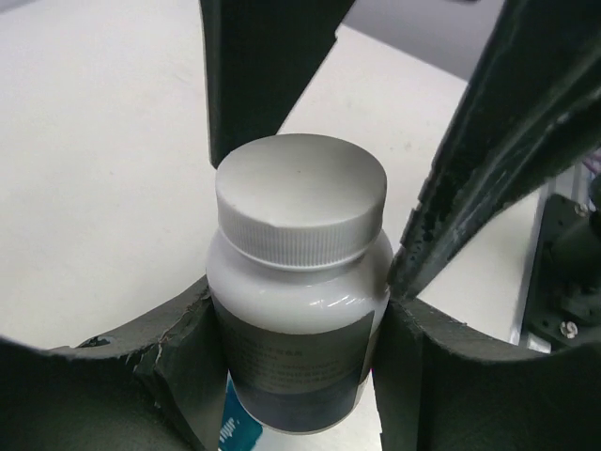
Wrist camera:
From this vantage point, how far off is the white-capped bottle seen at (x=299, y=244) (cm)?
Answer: 7.3 cm
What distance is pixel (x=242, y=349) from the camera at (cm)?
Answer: 9.6 cm
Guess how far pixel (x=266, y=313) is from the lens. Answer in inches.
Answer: 3.3 in
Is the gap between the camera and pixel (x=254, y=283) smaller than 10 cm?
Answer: Yes
